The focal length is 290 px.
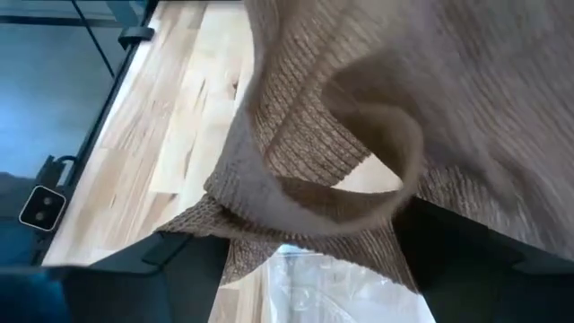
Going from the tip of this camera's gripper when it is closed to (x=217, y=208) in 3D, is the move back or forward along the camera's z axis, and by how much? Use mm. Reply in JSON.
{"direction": "back", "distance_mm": 20}

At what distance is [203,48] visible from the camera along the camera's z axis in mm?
475

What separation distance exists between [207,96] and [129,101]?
0.390 feet

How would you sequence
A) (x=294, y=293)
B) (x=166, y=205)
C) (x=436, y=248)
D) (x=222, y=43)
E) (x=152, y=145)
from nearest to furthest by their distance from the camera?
(x=436, y=248) → (x=294, y=293) → (x=166, y=205) → (x=152, y=145) → (x=222, y=43)

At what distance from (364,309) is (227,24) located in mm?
474

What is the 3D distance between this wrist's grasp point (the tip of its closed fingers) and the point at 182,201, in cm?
28.0

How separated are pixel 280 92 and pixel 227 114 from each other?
32.2 centimetres

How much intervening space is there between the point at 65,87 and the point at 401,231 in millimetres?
1890

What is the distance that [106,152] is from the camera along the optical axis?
392mm

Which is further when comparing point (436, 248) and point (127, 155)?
point (127, 155)

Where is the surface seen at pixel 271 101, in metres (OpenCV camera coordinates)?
(-0.005, -0.020, 0.101)

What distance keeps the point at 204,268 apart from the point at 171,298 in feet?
0.056

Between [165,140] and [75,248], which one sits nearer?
[75,248]

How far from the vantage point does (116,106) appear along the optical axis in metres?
0.428

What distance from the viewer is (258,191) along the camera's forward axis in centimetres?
9.1

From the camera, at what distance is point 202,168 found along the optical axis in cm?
37.2

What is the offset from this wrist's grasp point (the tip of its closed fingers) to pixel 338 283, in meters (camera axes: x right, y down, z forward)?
(0.044, 0.110, 0.190)

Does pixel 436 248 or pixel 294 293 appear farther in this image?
pixel 294 293

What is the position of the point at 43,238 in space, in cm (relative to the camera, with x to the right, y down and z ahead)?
(-27.8, 9.0, 32.9)

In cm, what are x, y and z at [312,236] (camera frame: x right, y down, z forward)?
(0.9, 2.6, 9.7)

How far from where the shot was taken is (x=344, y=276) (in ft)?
0.989

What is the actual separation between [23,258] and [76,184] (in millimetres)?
96

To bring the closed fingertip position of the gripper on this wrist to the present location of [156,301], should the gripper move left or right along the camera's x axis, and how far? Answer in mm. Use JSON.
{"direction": "left", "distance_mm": 35}

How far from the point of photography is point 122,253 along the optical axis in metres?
0.063

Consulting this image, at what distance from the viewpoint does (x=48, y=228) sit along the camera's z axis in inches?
13.00

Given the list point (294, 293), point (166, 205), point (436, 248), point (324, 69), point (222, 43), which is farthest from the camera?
point (222, 43)

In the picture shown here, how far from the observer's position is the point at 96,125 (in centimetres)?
41.4
